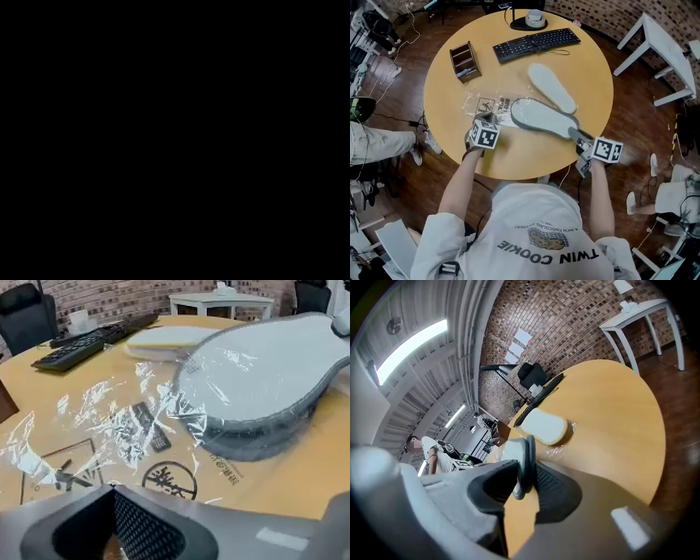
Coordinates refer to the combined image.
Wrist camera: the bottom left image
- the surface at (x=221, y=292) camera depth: 124.6 cm
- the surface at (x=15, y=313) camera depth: 65.7 cm
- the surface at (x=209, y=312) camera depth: 173.8 cm
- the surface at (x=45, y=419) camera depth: 15.7 cm
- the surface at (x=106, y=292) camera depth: 115.8 cm
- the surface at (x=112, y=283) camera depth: 113.6 cm
